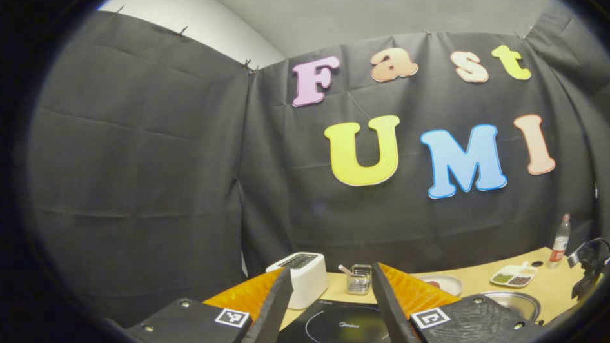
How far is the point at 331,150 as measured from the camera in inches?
37.32

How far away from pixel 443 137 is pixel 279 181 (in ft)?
2.650

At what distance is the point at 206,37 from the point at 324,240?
195.8cm

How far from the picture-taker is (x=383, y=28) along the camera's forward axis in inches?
68.39

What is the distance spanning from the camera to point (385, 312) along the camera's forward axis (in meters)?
0.088

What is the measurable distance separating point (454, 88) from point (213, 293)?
5.430 ft

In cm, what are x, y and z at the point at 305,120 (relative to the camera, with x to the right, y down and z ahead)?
(-0.3, -30.0, 104.9)

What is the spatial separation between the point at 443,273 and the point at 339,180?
668 millimetres

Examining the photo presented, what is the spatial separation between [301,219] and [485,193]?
2.803 ft

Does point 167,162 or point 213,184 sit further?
point 213,184

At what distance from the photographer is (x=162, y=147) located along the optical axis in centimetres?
79.9

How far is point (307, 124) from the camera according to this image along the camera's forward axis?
1.037 metres

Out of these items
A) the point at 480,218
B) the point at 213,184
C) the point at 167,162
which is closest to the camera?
the point at 480,218

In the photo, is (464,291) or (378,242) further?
(378,242)

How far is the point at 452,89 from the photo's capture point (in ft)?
2.389

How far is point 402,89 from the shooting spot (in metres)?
0.849

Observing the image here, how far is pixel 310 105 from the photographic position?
41.87 inches

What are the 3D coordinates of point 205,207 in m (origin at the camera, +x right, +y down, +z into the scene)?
(-0.499, 0.200, 0.928)

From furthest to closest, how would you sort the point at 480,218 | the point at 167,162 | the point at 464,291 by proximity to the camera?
the point at 167,162 → the point at 480,218 → the point at 464,291

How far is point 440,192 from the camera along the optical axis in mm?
711

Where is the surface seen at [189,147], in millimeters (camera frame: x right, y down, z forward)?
(-592, -128, 925)

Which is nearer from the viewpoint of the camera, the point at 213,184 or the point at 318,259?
the point at 318,259

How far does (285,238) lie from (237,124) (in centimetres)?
78.6
